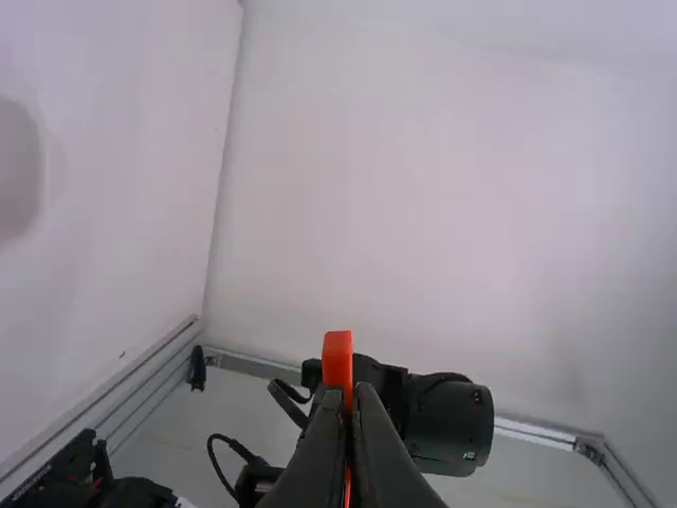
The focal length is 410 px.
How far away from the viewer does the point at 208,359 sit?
985 millimetres

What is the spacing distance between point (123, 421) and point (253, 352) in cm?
36.5

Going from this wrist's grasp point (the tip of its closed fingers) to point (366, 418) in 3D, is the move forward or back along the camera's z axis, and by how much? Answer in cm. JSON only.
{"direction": "back", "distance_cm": 2.0}

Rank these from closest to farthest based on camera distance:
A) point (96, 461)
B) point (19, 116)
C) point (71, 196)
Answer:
point (19, 116)
point (71, 196)
point (96, 461)

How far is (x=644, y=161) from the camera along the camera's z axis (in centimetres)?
86.8

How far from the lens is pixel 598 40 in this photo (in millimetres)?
744

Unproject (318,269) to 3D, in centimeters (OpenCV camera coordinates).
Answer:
(-6.6, 2.6, 95.6)

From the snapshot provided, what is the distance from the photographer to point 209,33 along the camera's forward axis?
0.74 meters

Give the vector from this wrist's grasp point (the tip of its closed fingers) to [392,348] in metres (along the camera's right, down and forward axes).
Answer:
(0.107, 0.180, 0.885)

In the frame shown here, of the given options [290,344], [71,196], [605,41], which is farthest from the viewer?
[290,344]

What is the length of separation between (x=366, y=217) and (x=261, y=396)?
19.83 inches

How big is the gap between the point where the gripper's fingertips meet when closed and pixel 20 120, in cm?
42.7

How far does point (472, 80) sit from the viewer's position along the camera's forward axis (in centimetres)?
86.4

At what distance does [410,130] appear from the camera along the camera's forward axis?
89.1 centimetres

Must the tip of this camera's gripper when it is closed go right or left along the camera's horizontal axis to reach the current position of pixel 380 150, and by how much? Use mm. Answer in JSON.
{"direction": "right", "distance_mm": 71}

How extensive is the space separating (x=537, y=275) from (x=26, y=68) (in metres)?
0.93

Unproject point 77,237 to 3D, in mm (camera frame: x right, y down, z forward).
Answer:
(-339, -26, 514)

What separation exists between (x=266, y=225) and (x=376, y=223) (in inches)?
9.90

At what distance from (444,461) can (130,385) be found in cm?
58.5

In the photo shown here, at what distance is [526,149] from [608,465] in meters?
0.72

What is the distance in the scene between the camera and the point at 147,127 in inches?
24.19

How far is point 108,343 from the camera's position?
0.63 metres

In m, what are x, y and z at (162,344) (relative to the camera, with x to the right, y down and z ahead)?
(-0.364, 0.170, 0.808)

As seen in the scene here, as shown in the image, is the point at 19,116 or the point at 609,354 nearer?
the point at 19,116

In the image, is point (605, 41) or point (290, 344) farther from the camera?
point (290, 344)

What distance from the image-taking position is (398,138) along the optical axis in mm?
895

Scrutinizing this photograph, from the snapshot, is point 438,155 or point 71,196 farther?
point 438,155
